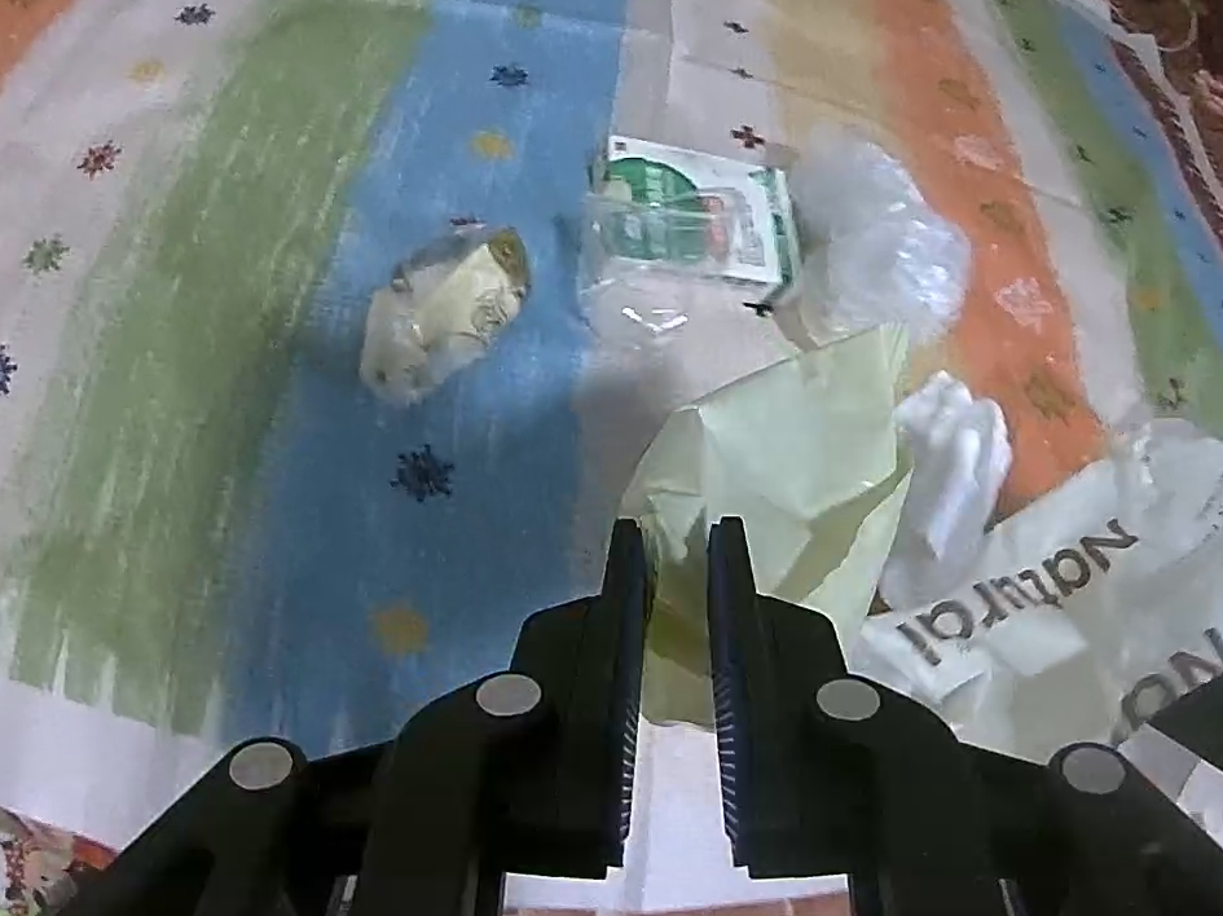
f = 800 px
Q1. Which has more distance from the camera: the striped bedspread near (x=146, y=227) or the pale yellow-green plastic bag?
1) the pale yellow-green plastic bag 2) the striped bedspread
A1. 2

Q2. what is distance of the crumpled yellowish wrapper to the camera
1) 44.7 centimetres 2) 11.5 centimetres 3) 28.5 centimetres 4) 18.1 centimetres
A2. 3

Q3. Any idea how wide the crumpled yellowish wrapper is?
1) 9.0 centimetres 2) 4.7 centimetres 3) 2.5 centimetres
A3. 2

